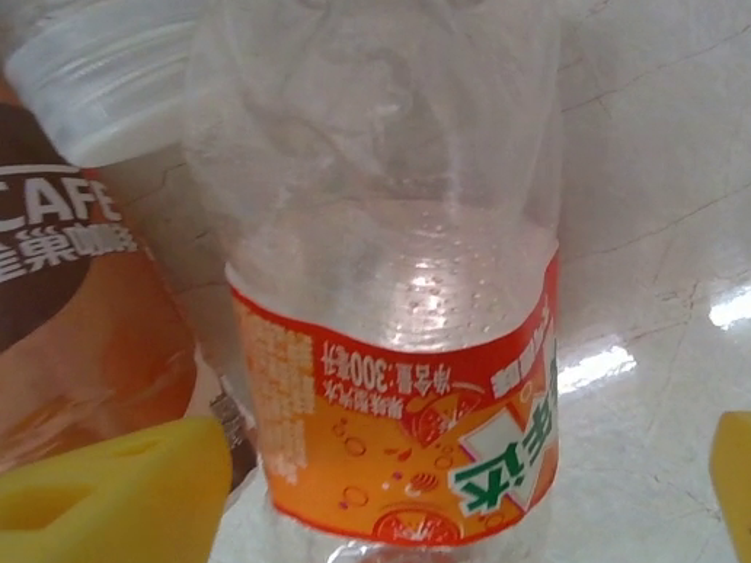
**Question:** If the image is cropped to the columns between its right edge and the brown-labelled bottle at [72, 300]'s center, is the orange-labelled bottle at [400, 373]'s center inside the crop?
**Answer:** Yes

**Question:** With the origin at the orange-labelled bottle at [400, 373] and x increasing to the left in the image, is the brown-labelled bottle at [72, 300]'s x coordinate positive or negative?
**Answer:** Positive

